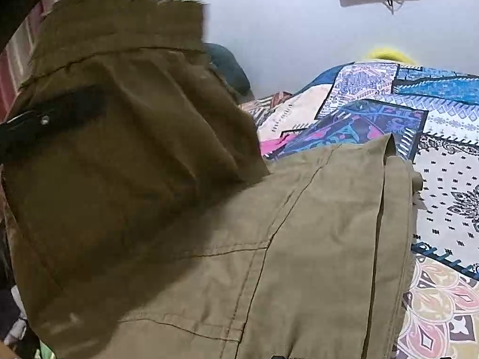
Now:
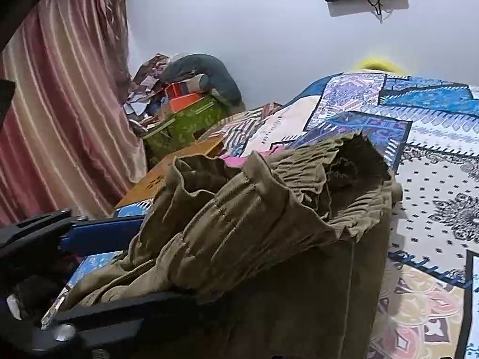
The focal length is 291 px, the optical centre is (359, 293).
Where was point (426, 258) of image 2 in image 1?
[448, 251]
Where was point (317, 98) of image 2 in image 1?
[329, 87]
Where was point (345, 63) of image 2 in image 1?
[356, 53]
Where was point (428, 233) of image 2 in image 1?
[448, 225]
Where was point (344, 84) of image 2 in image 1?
[356, 73]
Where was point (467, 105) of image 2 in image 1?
out of view
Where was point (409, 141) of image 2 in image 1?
[426, 131]
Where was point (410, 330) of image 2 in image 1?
[435, 327]
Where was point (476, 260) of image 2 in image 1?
out of view
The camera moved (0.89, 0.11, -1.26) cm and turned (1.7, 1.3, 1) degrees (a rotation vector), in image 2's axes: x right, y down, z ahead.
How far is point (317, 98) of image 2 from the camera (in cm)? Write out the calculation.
Same point in image 1: (329, 87)
Lens distortion: too large to triangulate
Estimated depth: about 66.7 cm
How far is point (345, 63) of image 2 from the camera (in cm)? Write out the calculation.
Same point in image 1: (356, 53)
Lens distortion: too large to triangulate
Estimated depth: about 124.3 cm
